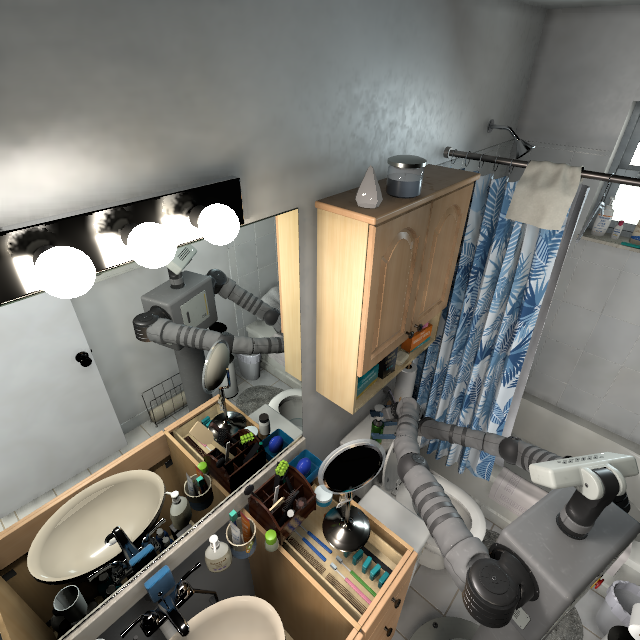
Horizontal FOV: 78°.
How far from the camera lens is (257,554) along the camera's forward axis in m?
1.56

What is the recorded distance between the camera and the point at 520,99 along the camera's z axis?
6.519 feet

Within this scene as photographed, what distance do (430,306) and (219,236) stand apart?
105.8 cm

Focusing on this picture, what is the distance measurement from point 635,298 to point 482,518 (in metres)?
1.37

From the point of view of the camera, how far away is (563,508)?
944 millimetres

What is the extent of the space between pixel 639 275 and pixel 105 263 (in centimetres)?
237.6

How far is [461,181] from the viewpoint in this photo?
4.349 feet

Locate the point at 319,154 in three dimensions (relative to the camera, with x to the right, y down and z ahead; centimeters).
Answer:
(-0.1, -45.1, 107.6)

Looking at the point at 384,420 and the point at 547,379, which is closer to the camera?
the point at 384,420

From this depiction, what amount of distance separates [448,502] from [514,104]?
189.6 cm

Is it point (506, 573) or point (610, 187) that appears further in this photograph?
point (610, 187)

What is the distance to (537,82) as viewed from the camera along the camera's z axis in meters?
1.95

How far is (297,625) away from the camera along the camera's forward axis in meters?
1.59

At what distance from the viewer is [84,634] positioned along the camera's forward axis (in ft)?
3.53

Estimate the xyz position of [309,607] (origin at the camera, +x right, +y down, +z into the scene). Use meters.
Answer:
(-0.037, 1.011, 1.388)

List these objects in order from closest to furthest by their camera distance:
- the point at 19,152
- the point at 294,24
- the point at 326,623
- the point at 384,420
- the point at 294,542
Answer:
the point at 19,152 → the point at 294,24 → the point at 326,623 → the point at 294,542 → the point at 384,420

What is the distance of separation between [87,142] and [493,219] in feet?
4.64

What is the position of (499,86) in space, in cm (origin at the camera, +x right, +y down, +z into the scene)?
(79.6, -103.5, 175.0)

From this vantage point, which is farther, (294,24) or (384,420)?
(384,420)

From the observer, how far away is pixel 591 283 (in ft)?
7.06

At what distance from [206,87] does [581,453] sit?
112.20 inches

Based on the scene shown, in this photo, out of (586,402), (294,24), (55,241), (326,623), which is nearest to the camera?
(55,241)

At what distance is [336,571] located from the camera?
1389 millimetres
